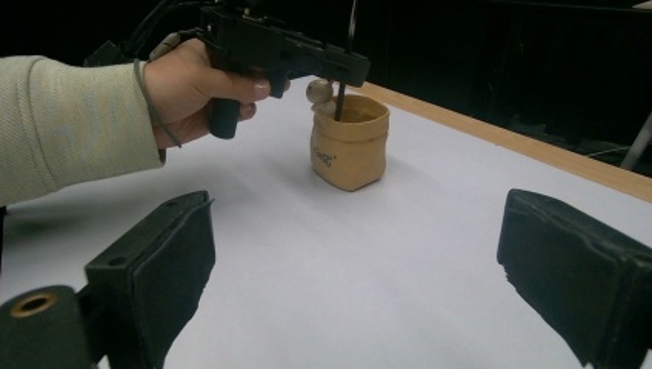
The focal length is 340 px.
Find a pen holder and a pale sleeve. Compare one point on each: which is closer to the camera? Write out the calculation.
Pen holder: at (349, 140), depth ≈ 31.2 cm
Pale sleeve: at (76, 126), depth ≈ 24.8 cm
Compare the depths: 24.8 < 31.2
Closer to the camera: pale sleeve
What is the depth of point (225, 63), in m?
0.268
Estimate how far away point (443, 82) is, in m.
1.543
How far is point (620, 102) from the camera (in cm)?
161.1
